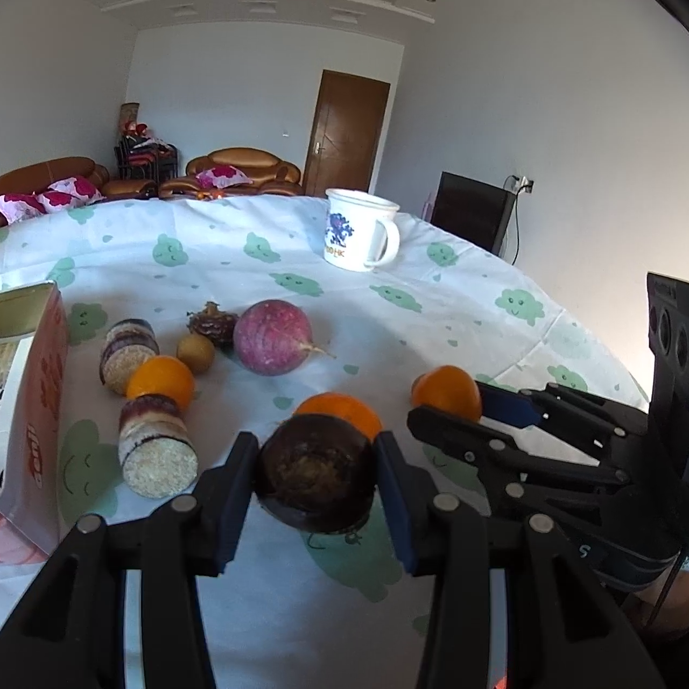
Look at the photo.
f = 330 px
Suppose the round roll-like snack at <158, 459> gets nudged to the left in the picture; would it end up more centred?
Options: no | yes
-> no
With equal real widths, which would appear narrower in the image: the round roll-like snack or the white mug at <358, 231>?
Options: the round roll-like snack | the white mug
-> the white mug
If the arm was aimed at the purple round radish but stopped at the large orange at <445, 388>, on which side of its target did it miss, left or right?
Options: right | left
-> right
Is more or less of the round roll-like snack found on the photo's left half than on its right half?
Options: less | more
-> more
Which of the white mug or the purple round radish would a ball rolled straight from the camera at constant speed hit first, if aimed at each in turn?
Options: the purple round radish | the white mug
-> the purple round radish
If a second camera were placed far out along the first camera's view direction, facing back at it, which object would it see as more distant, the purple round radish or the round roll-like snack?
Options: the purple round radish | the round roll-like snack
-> the round roll-like snack
